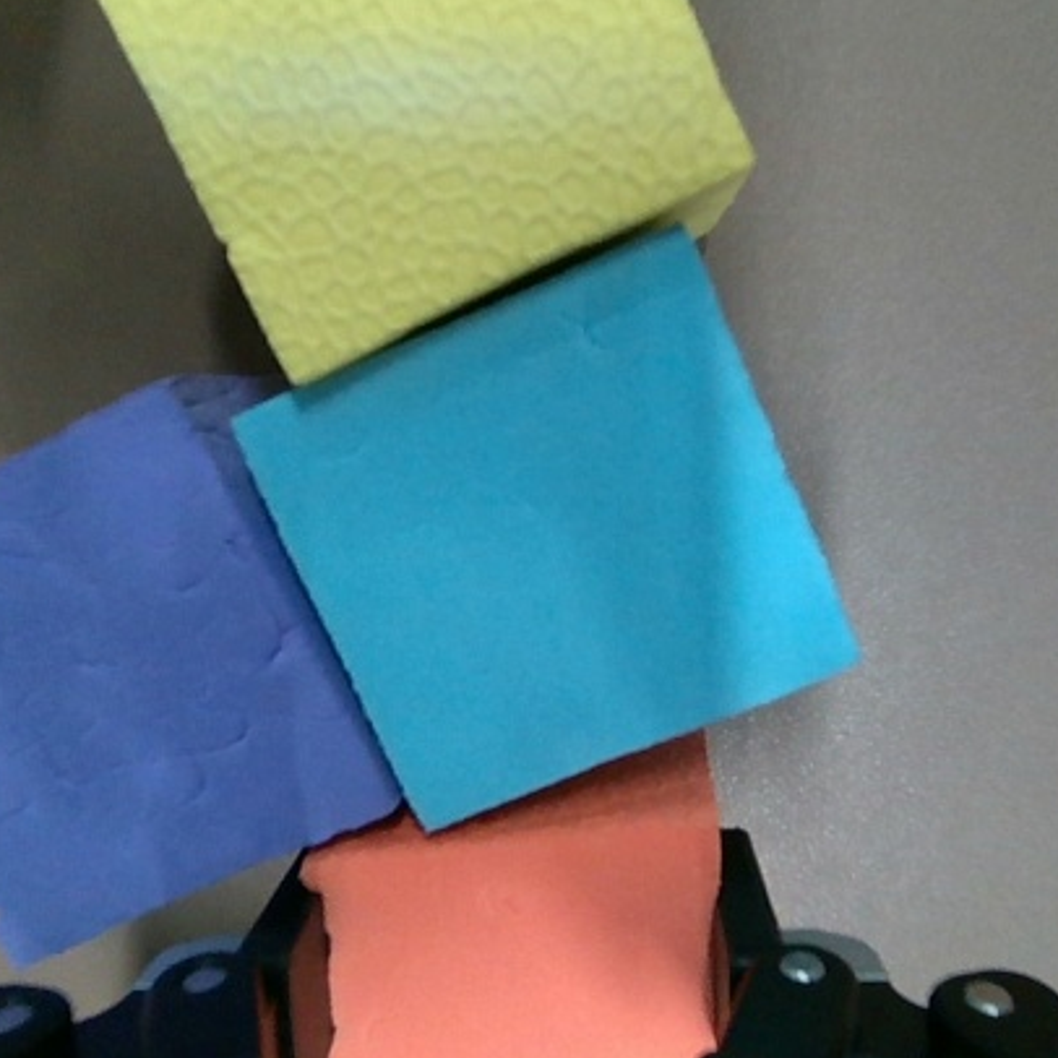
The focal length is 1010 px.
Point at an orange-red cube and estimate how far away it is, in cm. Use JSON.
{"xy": [512, 957], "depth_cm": 13.4}
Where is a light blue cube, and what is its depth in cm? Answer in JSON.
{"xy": [538, 556], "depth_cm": 12.3}
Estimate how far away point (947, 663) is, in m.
0.184
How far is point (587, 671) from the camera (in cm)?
12.5
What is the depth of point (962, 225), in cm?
17.4
